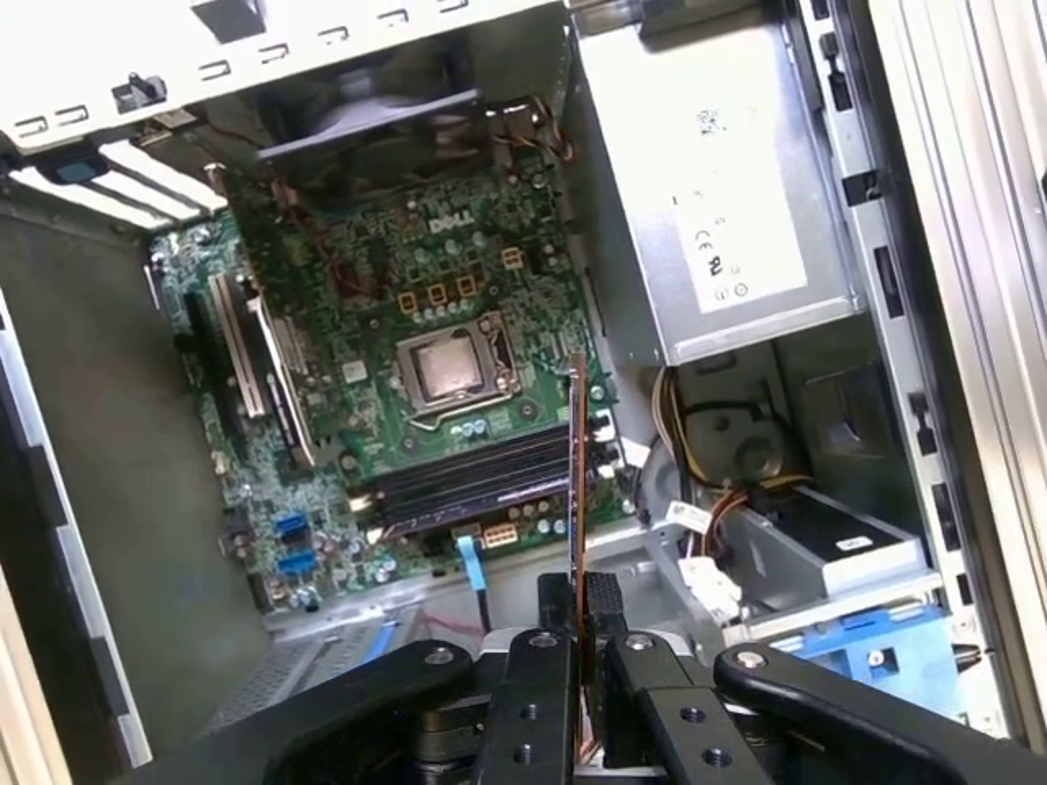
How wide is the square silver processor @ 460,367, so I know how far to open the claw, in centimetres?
A grasp on the square silver processor @ 460,367 requires a jaw opening of about 6.7 centimetres.
